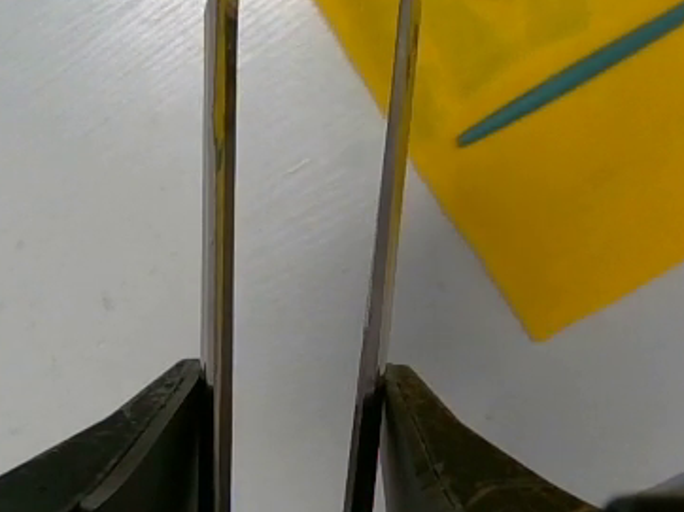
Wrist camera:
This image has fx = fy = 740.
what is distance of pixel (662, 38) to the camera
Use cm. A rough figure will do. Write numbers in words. Twenty-eight centimetres.
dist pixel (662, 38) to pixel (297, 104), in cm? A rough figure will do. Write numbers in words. Fourteen centimetres.
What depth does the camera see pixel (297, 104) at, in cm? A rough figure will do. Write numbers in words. Thirty centimetres.
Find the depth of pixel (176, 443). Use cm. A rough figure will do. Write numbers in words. Eleven centimetres.
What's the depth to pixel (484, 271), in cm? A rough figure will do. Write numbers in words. Thirty-one centimetres.
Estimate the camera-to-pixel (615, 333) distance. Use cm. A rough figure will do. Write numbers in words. Thirty-two centimetres.
